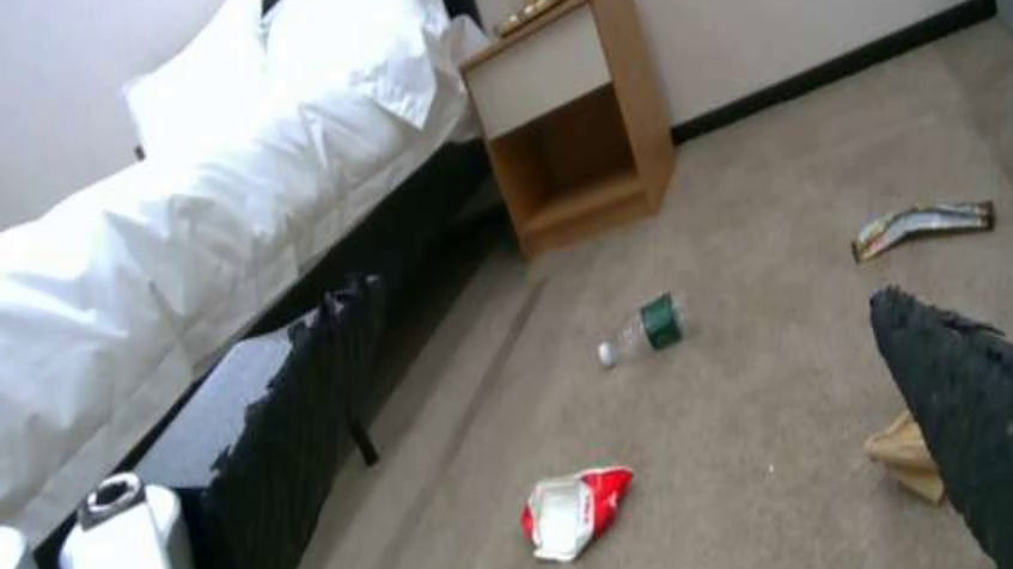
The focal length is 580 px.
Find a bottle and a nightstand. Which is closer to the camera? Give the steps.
Bottle: at (659, 324), depth ≈ 101.4 cm
Nightstand: at (563, 93), depth ≈ 144.9 cm
Depths: 101.4 < 144.9
Answer: bottle
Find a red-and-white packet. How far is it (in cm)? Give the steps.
Location: (572, 509)
Edge pixels: (522, 529), (617, 506)
Apparent size = √((617 − 522)² + (529 − 506)²) = 98 px
Physical size ≈ 14.1 cm
Distance from the camera = focal length × physical size / apparent size = 580 × 14.1 / 98 = 83.4 cm
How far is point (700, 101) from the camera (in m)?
1.759
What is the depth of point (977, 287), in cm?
79.8
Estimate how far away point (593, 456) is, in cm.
90.9
